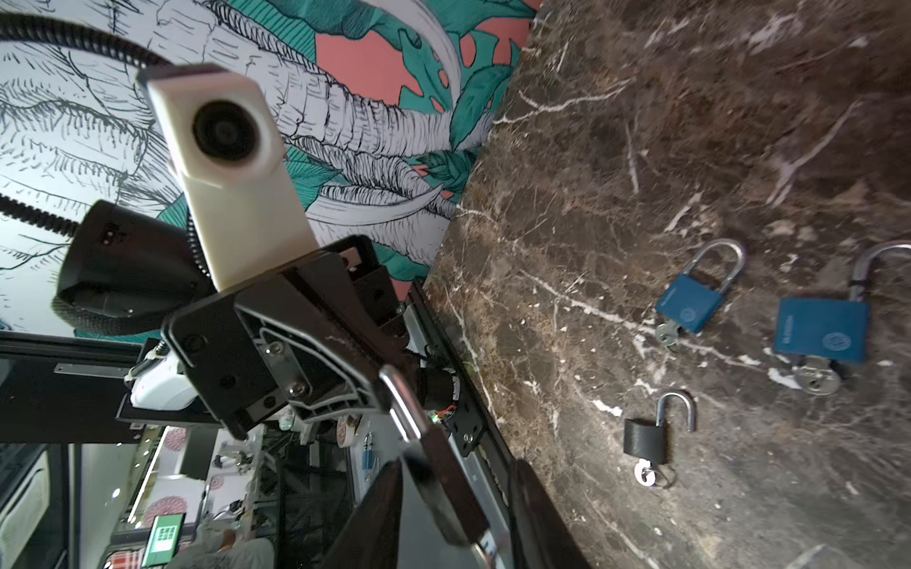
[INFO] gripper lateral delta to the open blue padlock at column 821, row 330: Right 23 cm
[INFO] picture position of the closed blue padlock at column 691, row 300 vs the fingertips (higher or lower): Higher
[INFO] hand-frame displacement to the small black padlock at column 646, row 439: Right 17 cm; down 14 cm; forward 13 cm
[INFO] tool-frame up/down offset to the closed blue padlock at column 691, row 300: Down 3 cm
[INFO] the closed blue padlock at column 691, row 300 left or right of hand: Right
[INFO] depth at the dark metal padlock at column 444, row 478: 9 cm
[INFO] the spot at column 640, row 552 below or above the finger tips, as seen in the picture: Below
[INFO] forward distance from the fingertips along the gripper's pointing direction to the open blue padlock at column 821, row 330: 10 cm
